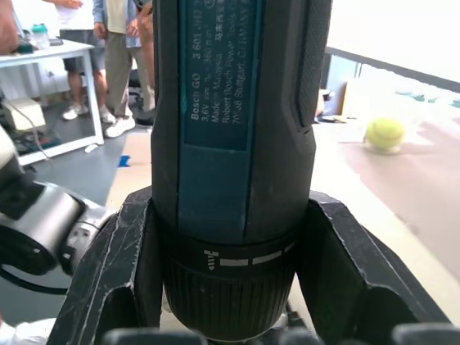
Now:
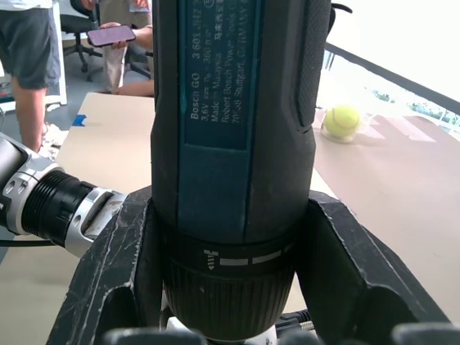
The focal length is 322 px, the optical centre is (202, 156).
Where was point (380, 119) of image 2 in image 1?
[426, 125]
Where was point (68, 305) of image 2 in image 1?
on the gripper
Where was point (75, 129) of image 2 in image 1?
[121, 170]
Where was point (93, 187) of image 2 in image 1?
hidden
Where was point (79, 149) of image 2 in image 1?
[128, 190]
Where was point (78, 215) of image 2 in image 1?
hidden
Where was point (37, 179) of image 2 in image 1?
[101, 226]
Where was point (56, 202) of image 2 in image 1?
hidden
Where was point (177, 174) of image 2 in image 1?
on the gripper
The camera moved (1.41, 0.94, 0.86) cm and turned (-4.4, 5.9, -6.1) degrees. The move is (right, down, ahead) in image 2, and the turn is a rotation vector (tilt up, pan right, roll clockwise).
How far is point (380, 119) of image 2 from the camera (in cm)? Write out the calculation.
Same point in image 1: (426, 125)
Lens distortion: small
Corrected for the turn = (426, 125) rotated by (4.4, -5.9, 6.1) degrees = (384, 124)
Parallax in y = 124 − 119 = 5 px, too small to triangulate
Depth by eye ≈ 75.3 cm
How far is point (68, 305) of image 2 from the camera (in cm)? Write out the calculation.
Same point in image 1: it moves with the camera, so can't triangulate
Depth by eye ≈ 5.7 cm
